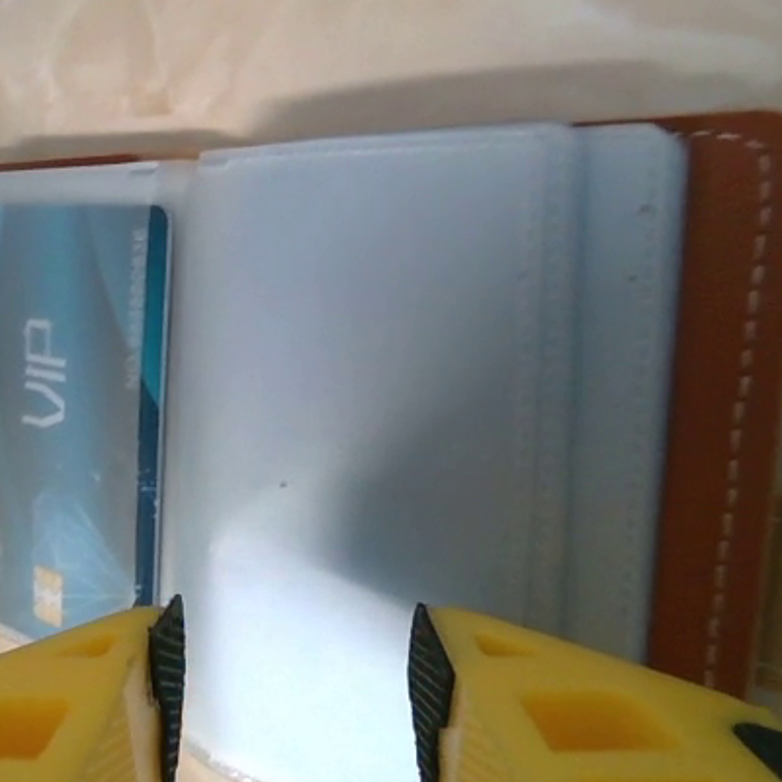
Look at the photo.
> Horizontal and vertical move so the jaws point at the blue VIP card at (67, 276) (mm)? Leave out the unit. Positive means right and down.
[-41, -25]
> In the direction the gripper is pointing, how far off is the blue VIP card at (67, 276) (mm)? Leave out the unit.
62
